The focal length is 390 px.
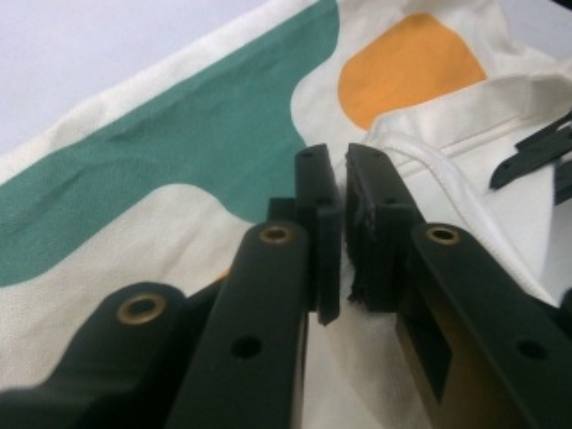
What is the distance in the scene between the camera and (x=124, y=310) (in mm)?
63

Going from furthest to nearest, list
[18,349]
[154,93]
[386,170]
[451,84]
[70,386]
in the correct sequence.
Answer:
[451,84]
[154,93]
[18,349]
[386,170]
[70,386]

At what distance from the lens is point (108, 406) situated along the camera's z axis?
4.7 centimetres

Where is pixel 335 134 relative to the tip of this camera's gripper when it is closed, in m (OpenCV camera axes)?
(0.016, -0.040, 0.109)

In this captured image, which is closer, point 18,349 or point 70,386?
point 70,386

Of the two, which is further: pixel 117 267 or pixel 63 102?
pixel 63 102

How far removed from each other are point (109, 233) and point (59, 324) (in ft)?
0.14

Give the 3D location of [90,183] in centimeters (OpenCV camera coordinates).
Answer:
(-8.4, -1.4, 17.3)

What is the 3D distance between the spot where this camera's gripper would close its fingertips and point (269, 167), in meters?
0.10

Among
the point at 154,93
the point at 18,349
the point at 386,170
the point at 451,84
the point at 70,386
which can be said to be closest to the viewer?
the point at 70,386

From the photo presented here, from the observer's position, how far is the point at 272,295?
0.06 metres

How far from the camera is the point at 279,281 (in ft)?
0.22

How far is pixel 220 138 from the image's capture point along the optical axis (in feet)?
0.66

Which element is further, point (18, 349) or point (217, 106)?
point (217, 106)

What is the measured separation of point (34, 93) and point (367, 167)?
20.9 cm

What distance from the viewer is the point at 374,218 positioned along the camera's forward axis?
8.3 centimetres

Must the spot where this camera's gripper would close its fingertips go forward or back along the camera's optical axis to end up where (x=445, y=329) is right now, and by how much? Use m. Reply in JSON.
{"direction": "back", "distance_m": 0.044}

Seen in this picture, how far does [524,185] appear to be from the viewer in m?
0.18

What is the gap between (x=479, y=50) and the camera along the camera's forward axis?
0.841 feet

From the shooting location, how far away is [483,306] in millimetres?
59

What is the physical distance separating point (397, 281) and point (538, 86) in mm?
193

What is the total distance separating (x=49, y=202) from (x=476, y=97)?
222mm

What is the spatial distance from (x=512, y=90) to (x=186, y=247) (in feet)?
0.65

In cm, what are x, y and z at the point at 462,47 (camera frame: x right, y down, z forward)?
(11.9, -11.3, 25.3)

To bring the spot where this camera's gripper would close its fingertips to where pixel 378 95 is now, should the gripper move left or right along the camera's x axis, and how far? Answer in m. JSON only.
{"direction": "right", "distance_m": 0.044}

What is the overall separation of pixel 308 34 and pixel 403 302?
0.627 feet

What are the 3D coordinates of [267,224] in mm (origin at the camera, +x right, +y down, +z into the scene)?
(-4, 2, 84)
